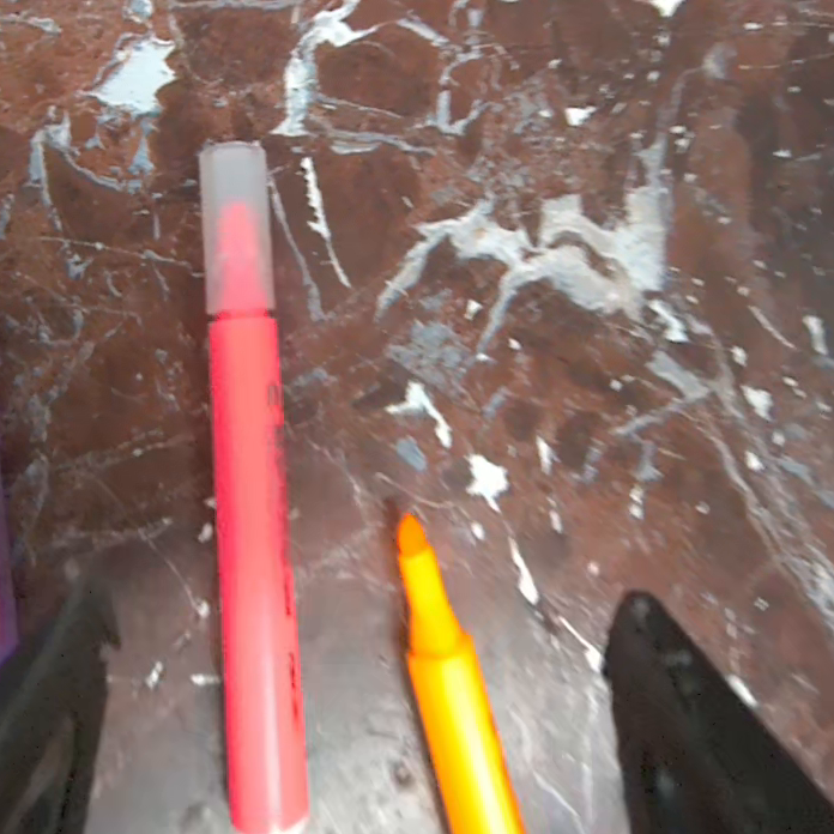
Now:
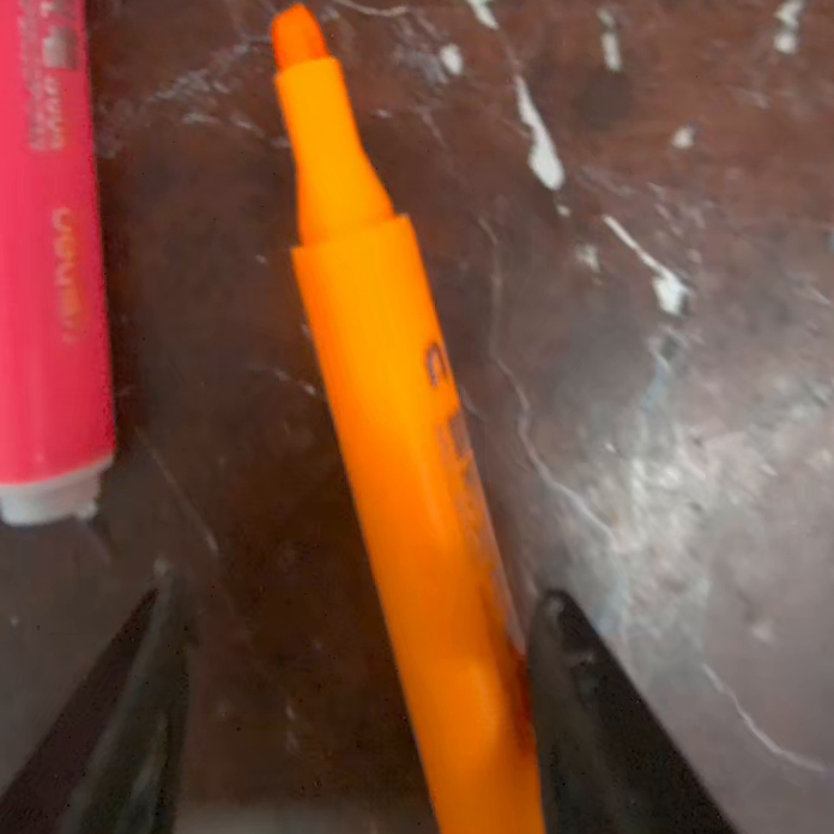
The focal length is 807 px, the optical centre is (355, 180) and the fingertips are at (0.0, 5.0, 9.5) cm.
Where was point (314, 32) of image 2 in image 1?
[421, 534]
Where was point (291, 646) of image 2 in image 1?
out of view
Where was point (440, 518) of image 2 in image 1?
[503, 827]
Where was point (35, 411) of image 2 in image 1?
[281, 790]
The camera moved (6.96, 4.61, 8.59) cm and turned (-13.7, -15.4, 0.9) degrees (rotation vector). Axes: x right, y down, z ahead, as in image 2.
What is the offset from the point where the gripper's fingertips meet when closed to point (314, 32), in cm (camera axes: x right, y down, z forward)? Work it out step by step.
In image 1: (421, 534)
Lens distortion: small
Without the rotation = (421, 534) rotated by (13.7, 15.4, -0.9) degrees = (641, 332)
Parallax in x = 641 − 314 = 327 px
Pixels from centre = 641 − 355 = 286 px
Depth = (focal length × move right − pixels from centre × move ahead) ÷ parallax = (807 × 6.96 − 286 × 8.59) ÷ 327 = (5616.72 − 2456.74) ÷ 327 = 3159.98 ÷ 327 = 9.7 cm
Right of the camera = (x − centre x) × depth ÷ focal length = (314 − 355) × 9.7 ÷ 807 = -0.5 cm
Down from the camera = (y − centre y) × depth ÷ focal length = (32 − 180) × 9.7 ÷ 807 = -1.8 cm
Offset = (right, down, depth) − fingertips = (-0.5, -1.8, 9.7) − (0.0, 5.0, 9.5) = (-0.5, -6.8, 0.2) cm
Between the fingers? no
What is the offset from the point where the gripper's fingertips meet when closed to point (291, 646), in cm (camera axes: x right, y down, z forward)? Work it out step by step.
In image 1: out of view, so can't triangulate
Depth by eye ≈ 10.5 cm
Right of the camera ≈ -0.8 cm
Down from the camera ≈ 5.7 cm
Offset = (right, down, depth) − fingertips = (-0.8, 5.7, 10.5) − (0.0, 5.0, 9.5) = (-0.8, 0.7, 1.0) cm
Between the fingers? maybe
